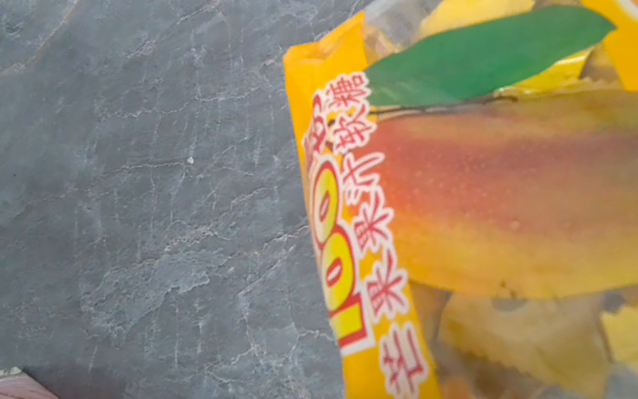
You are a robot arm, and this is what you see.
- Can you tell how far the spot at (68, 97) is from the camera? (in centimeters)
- 35.8 centimetres
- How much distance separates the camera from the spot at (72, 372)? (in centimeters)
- 28.7 centimetres
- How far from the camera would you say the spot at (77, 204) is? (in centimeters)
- 32.2 centimetres
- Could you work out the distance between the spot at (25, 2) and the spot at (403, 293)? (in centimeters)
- 45.9 centimetres
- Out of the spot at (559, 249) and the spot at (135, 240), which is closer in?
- The spot at (559, 249)
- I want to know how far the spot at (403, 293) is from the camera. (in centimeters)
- 7.7 centimetres
